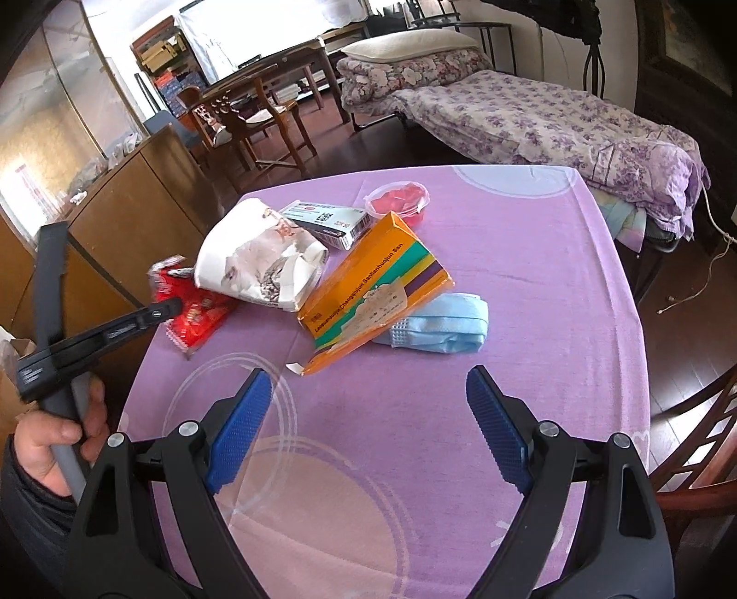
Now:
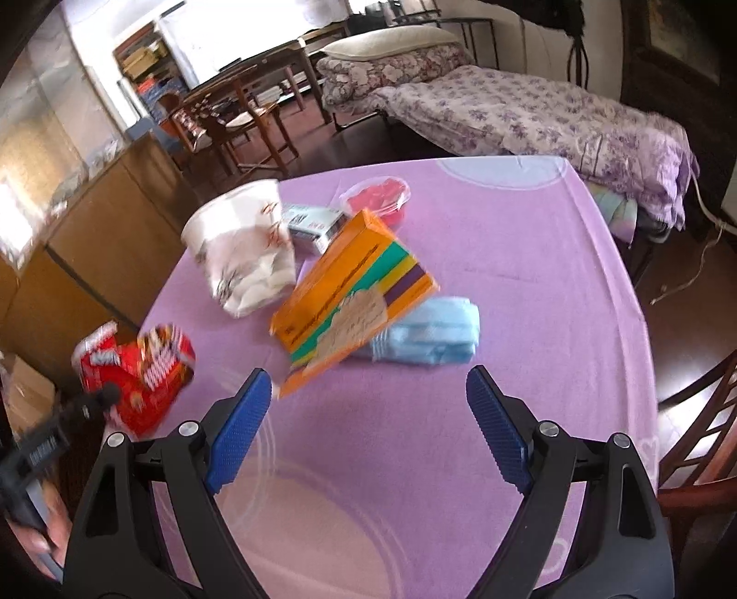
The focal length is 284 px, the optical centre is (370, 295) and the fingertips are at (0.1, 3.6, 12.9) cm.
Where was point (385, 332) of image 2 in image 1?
[404, 322]
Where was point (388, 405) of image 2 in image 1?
[404, 388]
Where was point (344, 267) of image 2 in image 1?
[370, 263]
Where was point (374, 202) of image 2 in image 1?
[396, 205]
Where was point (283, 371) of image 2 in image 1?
[307, 354]
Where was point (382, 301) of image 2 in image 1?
[402, 293]
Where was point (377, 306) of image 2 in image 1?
[398, 298]
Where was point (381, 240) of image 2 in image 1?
[405, 239]
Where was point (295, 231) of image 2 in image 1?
[321, 228]
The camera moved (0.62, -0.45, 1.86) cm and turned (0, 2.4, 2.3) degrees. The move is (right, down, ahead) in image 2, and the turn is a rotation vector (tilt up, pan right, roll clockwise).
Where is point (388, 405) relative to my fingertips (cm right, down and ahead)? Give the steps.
Match in image 1: (404, 388)
Lens distortion: too large to triangulate
Depth by eye ≈ 15.0 cm
Right of the camera ≈ 1.0 cm
Down from the camera ≈ 6.2 cm
From the fingertips = (right, down, depth) − fingertips = (1.0, 6.2, 15.0) − (0.1, 3.6, 12.9) = (0.9, 2.6, 2.1) cm
Between the fingers? no
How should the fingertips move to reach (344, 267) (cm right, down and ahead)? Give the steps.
Match in image 1: (370, 263)
Lens distortion: small
Corrected for the turn = (370, 263) rotated by (0, -2.4, -2.3) degrees = (357, 263)
Disparity in x = 357 − 344 = 13 px
Pixels from centre = 357 − 370 = -13 px
Depth = (focal length × move right − pixels from centre × move ahead) ÷ disparity = (284 × 0.62 − (-13) × 1.86) ÷ 13 = (176.08 − (-24.18)) ÷ 13 = 200.26 ÷ 13 = 15.4 cm
Right of the camera = (x − centre x) × depth ÷ focal length = (344 − 370) × 15.4 ÷ 284 = -1.4 cm
Down from the camera = (y − centre y) × depth ÷ focal length = (267 − 295) × 15.4 ÷ 284 = -1.5 cm
From the fingertips = (right, down, depth) − fingertips = (-1.4, -1.5, 15.4) − (0.1, 3.6, 12.9) = (-1.5, -5.1, 2.5) cm
Between the fingers? no
